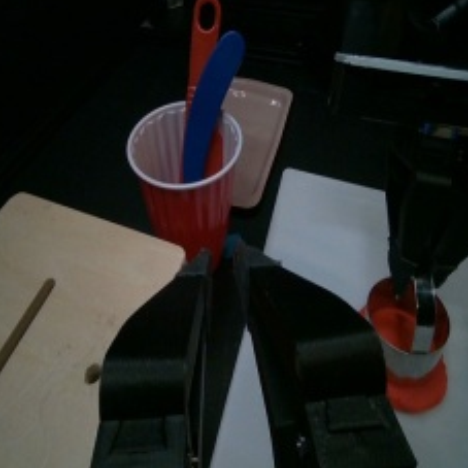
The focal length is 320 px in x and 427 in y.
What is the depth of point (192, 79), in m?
0.296
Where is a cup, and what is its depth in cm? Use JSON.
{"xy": [192, 215], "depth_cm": 25.5}
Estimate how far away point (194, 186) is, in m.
0.238
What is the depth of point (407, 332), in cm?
23.2
